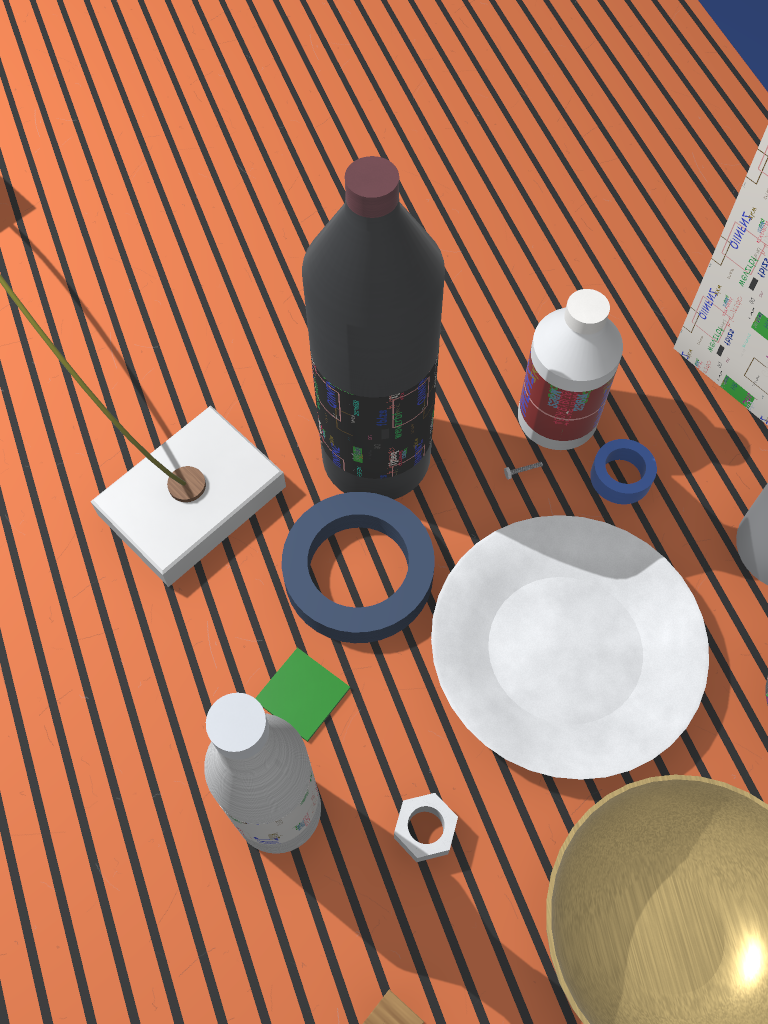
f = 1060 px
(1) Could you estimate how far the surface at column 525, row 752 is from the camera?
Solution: 73.5 cm.
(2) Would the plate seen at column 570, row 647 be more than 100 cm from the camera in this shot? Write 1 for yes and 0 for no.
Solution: 0
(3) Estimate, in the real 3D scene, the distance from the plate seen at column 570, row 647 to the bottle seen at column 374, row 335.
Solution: 29.0 cm.
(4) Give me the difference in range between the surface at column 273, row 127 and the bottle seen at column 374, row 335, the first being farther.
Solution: 37.9 cm.
